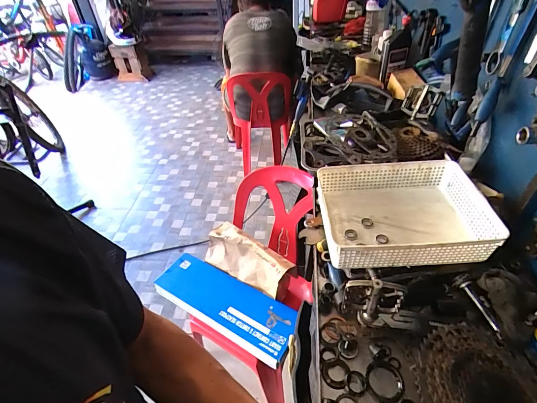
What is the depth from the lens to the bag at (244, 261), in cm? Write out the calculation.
Edges: (208, 236), (283, 277)
Physical size across the view ≈ 30.1 cm
Size in the image = sqrt((283 - 208)^2 + (277 - 236)^2) = 85 px
Focal length ≈ 310 px
Distance = focal length * physical size / size in the image = 310 * 30.1 / 85 = 109.8 cm
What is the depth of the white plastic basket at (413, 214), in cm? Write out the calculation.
Edges: (325, 235), (505, 224)
Physical size across the view ≈ 40.1 cm
Size in the image = sqrt((505 - 325)^2 + (235 - 224)^2) = 180 px
Distance = focal length * physical size / size in the image = 310 * 40.1 / 180 = 69.1 cm
